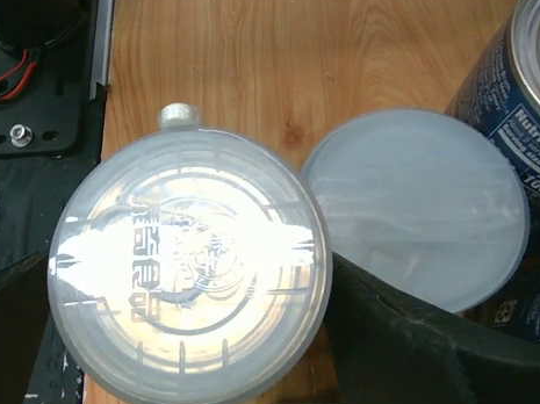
Q1. In a 1x2 grid whose cells are indexed by increasing x, which cell contains the tall can at (518, 95), column 0 or column 1?
A1. Column 1.

Q2. If a strip of tape covers one side edge of the picture far enough to hide the screw at (20, 134) but not the tall can at (518, 95), which edge is it on: right or left?
A2. Left.

Q3. Moving the tall can at (518, 95) and the screw at (20, 134) only sideways so that one eclipses the other as seen from the camera, which does the eclipsing, the tall can at (518, 95) or the screw at (20, 134)?
A3. The tall can.

Q4. After a top-bottom mirror of this image, would the screw at (20, 134) sit in the right or left half?
A4. Left.

